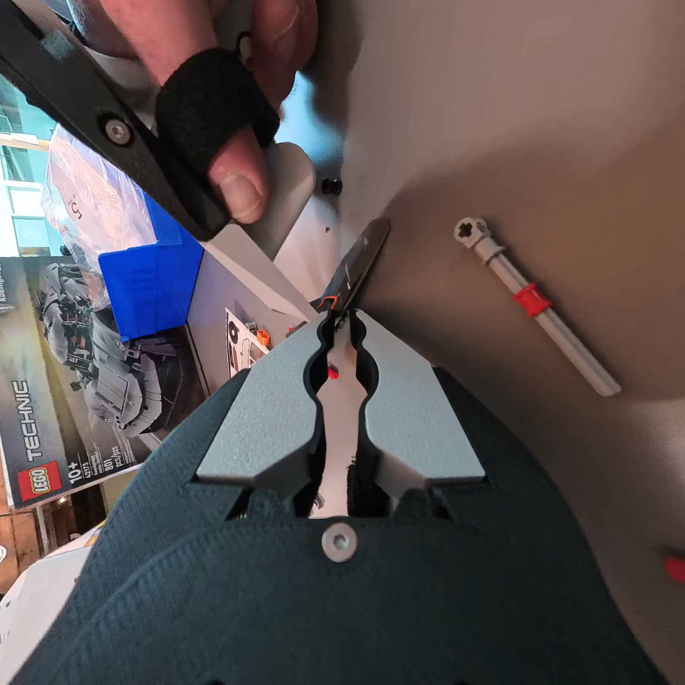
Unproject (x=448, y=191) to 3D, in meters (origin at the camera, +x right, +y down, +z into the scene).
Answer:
(0.037, -0.053, 0.101)

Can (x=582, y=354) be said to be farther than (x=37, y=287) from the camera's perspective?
No

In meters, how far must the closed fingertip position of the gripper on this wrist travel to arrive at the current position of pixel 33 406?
0.543

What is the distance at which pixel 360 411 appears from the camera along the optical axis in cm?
7.9

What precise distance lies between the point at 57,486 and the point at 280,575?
0.568 m

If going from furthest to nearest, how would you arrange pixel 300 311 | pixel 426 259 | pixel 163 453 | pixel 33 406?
pixel 33 406
pixel 300 311
pixel 426 259
pixel 163 453

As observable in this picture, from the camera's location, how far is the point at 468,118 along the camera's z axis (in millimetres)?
92

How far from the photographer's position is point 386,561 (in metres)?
0.047

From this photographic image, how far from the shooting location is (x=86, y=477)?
1.408ft

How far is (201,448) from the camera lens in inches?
2.71

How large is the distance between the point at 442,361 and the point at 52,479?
576 millimetres

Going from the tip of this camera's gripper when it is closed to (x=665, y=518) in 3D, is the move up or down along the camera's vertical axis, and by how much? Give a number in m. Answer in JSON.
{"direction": "down", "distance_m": 0.061}

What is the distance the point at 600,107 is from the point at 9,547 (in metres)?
7.775

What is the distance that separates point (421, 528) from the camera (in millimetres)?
51

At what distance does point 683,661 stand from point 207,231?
192 millimetres

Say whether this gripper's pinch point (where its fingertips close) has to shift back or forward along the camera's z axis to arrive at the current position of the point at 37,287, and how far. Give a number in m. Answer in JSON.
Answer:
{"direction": "forward", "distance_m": 0.315}

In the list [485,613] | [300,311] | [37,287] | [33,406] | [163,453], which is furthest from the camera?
[37,287]

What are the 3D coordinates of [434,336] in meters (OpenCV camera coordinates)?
(0.038, -0.002, 0.118)

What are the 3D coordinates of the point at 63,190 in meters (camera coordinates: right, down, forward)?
(-0.366, -0.199, 0.376)

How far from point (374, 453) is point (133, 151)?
112 mm

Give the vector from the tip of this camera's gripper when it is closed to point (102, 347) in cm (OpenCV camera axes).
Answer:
(-40.8, 2.4, 33.7)

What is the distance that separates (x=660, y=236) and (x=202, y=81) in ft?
0.440

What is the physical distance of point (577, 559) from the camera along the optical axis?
50 mm

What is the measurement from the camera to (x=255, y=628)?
0.040 meters

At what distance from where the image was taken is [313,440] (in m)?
0.071

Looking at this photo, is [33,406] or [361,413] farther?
[33,406]

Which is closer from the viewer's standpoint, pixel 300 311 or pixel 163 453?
pixel 163 453
